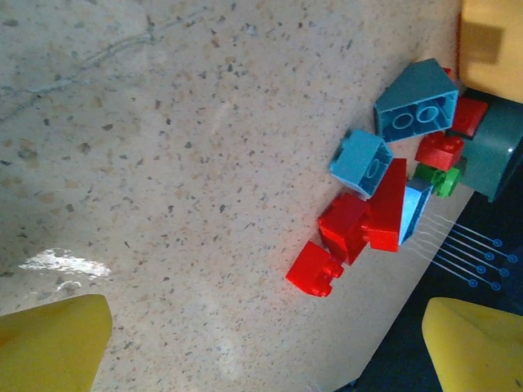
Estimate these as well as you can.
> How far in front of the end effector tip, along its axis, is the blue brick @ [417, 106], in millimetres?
In the gripper's forward direction, the gap from the tips to the blue brick @ [417, 106] measures 146 mm.
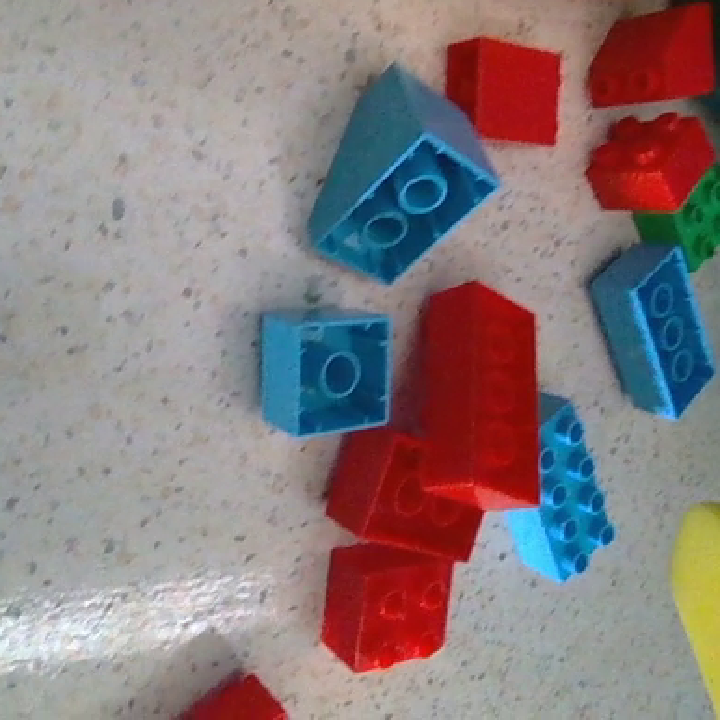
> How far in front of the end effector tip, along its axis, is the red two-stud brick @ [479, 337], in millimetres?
In the gripper's forward direction, the gap from the tips to the red two-stud brick @ [479, 337] measures 120 mm.
